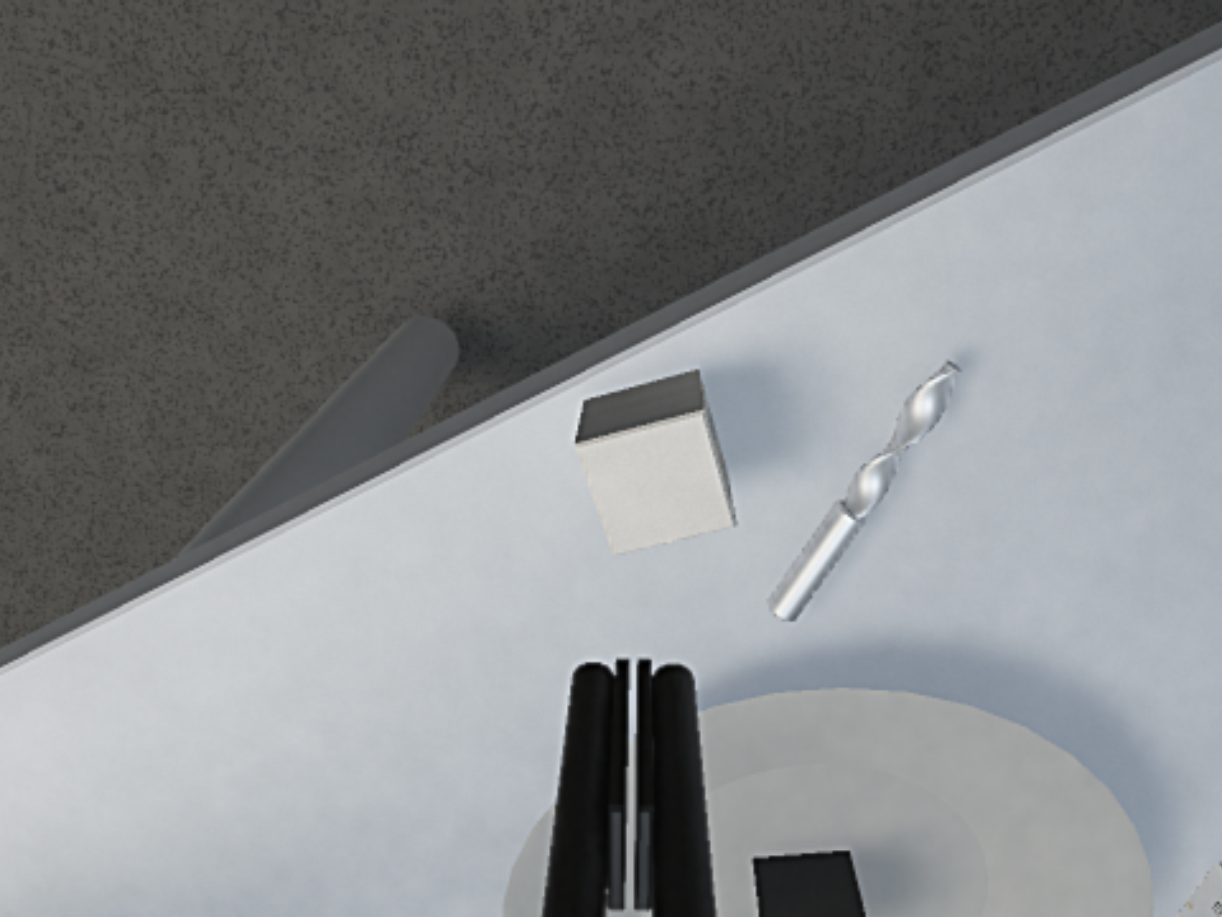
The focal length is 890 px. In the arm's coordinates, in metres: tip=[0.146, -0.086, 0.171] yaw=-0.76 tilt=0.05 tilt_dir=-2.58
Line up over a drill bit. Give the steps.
Drill bit: pixel (861, 497)
Spot straight below the gripper: (645, 349)
Error right in the image ≈ 0.063 m
Error up in the image ≈ -0.041 m
Image right, in the arm's axes = (cos(yaw), sin(yaw)) = (cos(-0.76), sin(-0.76)) = (0.725, -0.689)
Image up, in the arm's axes = (-sin(yaw), cos(yaw)) = (0.689, 0.725)
Move = error right · image right + error up · image up = 0.063 · (0.725, -0.689) + (-0.041) · (0.689, 0.725) = (0.017, -0.073) m
Target = tip + move = (0.146, -0.086) + (0.017, -0.073) = (0.163, -0.159) m
Distance to move = √(0.017² + (-0.073)²) = 0.075 m
Lined up to begin with (within 0.02 m)? 0.075 ≥ 0.02, so no
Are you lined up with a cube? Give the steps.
Cube: pixel (655, 464)
Spot straight below the gripper: (645, 349)
Error right in the image ≈ 0.003 m
Error up in the image ≈ -0.019 m
Image right, in the arm's axes = (cos(yaw), sin(yaw)) = (cos(-0.76), sin(-0.76)) = (0.725, -0.689)
Image up, in the arm's axes = (-sin(yaw), cos(yaw)) = (0.689, 0.725)
Move = error right · image right + error up · image up = 0.003 · (0.725, -0.689) + (-0.019) · (0.689, 0.725) = (-0.011, -0.016) m
Target = tip + move = (0.146, -0.086) + (-0.011, -0.016) = (0.135, -0.102) m
Distance to move = √((-0.011)² + (-0.016)²) = 0.019 m
Lined up (within 0.02 m)? 0.019 < 0.02, so yes
